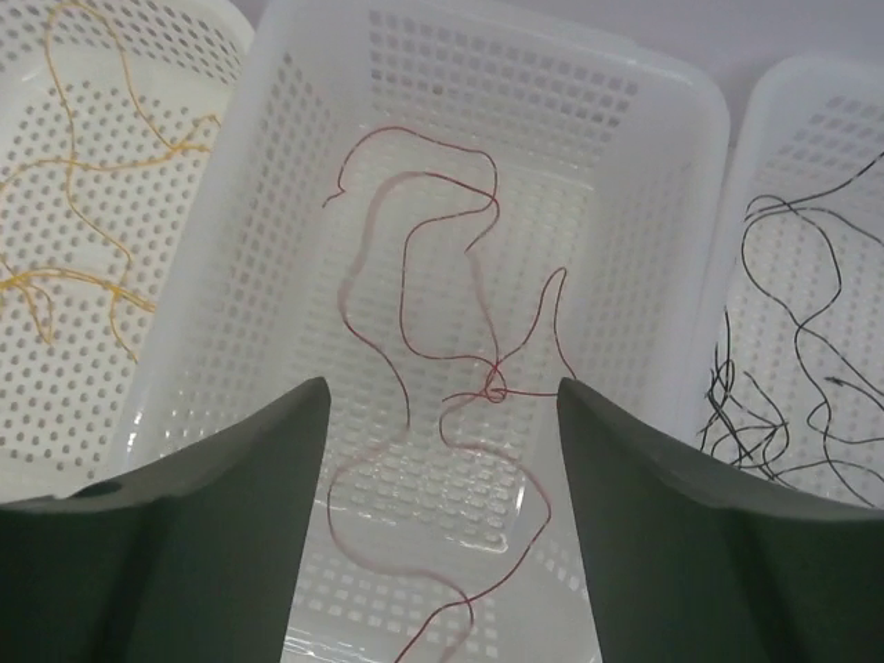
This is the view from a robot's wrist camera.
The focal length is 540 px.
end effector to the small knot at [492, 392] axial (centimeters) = 12.6
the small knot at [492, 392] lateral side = right
